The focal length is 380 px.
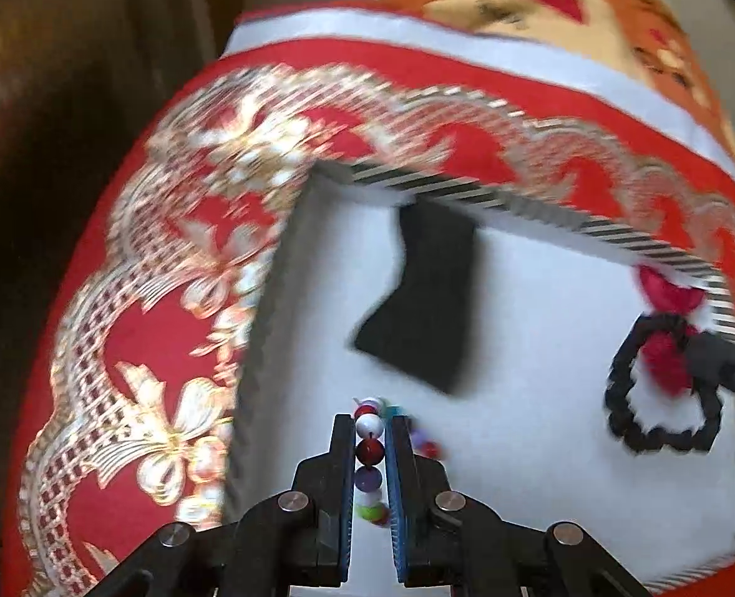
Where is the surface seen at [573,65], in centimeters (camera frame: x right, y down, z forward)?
(19.5, -23.0, 28.1)

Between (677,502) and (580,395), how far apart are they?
0.367 feet

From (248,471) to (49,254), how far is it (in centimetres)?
33.9

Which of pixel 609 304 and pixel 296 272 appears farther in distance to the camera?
pixel 609 304

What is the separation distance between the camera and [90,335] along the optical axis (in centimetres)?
18.6

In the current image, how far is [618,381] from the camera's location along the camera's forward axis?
0.476ft

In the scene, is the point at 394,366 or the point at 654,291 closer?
the point at 394,366

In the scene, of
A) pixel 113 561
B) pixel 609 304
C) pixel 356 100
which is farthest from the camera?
pixel 356 100

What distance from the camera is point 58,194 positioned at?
0.974ft

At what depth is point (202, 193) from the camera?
0.794 ft

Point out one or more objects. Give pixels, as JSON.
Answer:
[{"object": "black bracelet", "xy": [662, 388]}]

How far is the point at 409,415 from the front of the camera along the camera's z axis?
18.0 cm

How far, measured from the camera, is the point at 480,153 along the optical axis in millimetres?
265

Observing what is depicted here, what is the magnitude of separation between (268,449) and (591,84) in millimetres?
395

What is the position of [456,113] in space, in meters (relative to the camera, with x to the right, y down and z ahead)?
(0.068, -0.146, 0.271)

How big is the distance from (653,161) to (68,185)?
1.950 feet

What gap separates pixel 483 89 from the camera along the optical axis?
0.278 m

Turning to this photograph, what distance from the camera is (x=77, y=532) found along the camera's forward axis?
13.0 cm
